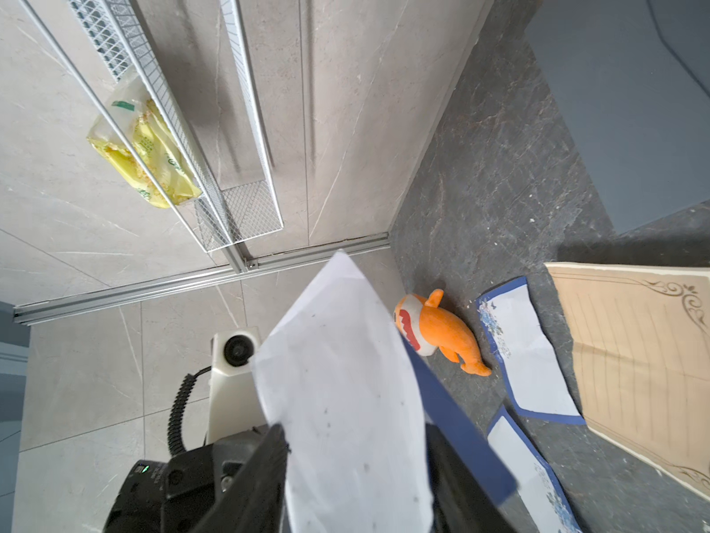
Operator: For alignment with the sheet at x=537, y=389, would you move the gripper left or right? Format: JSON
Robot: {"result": "right"}
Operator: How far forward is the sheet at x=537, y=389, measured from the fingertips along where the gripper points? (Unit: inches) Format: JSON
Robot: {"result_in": 8.8}
